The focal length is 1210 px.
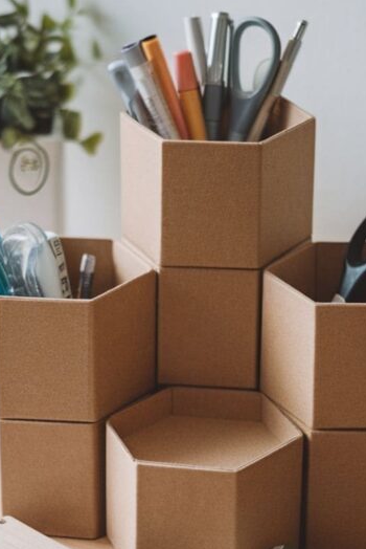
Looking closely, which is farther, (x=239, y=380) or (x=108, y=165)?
(x=108, y=165)

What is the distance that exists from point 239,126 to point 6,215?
0.31m

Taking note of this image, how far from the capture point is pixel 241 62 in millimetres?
1133

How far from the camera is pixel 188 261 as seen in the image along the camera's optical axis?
0.83 meters

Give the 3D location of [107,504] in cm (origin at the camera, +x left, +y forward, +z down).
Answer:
(5, 81, 16)

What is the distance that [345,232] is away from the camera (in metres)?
1.09

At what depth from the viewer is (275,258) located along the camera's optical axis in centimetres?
85

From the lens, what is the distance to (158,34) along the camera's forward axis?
117 centimetres

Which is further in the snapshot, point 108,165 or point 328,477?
point 108,165

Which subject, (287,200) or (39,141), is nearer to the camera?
(287,200)

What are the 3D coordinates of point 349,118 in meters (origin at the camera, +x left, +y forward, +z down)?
(-0.14, 1.07, -0.13)

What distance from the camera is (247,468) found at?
73 cm

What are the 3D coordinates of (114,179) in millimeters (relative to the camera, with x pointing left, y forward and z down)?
(70, 1240, -96)

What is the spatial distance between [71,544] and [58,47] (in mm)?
602

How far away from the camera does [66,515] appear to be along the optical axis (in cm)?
82

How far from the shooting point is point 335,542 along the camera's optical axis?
801 mm

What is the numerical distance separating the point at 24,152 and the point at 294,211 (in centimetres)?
33

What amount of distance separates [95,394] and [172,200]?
0.14 metres

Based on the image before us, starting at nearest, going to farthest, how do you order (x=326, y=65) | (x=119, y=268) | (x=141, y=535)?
(x=141, y=535) < (x=119, y=268) < (x=326, y=65)

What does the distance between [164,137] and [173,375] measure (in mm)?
167

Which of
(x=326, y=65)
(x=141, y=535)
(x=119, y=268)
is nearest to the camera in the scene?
(x=141, y=535)

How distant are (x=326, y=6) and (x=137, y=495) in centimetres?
51

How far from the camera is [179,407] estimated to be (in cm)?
86
